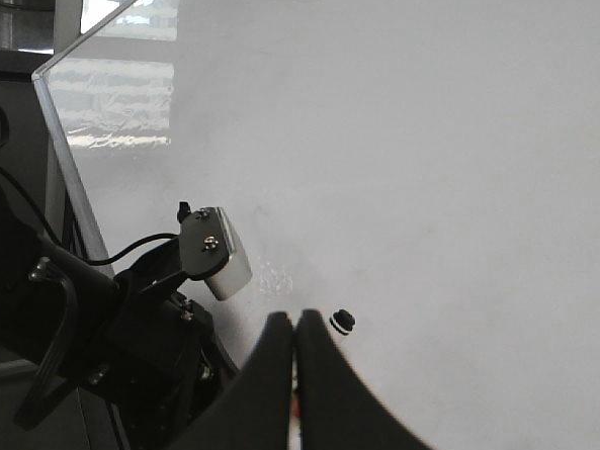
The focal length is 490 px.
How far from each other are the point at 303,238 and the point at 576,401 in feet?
0.730

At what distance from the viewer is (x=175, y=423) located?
0.262 metres

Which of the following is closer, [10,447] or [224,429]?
[224,429]

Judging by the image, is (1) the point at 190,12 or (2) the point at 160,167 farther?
(1) the point at 190,12

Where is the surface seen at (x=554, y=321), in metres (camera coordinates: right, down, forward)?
(0.155, 0.058, 0.307)

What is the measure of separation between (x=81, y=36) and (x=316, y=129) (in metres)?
0.531

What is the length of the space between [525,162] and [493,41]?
0.420ft

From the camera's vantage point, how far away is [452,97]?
42.0 cm

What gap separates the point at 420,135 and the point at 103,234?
33.8 centimetres

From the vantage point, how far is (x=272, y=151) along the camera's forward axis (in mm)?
487

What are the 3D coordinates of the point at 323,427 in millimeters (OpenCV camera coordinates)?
(3, 28, 70)

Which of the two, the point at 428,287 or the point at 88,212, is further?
the point at 88,212

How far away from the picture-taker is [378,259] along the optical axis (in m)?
0.379

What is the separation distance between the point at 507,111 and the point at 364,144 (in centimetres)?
11.8

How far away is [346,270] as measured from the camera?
386 mm

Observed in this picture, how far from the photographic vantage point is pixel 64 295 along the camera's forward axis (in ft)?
0.812

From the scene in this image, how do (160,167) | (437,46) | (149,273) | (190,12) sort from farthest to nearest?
(190,12) → (160,167) → (437,46) → (149,273)

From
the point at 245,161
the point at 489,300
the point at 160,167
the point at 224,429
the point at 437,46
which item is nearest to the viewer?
the point at 224,429

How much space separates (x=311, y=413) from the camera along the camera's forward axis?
0.074 meters

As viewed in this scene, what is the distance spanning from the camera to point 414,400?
1.040 ft

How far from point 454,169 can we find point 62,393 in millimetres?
305

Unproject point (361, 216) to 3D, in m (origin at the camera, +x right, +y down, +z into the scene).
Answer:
(0.051, -0.007, 0.405)

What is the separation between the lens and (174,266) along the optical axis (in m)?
0.283
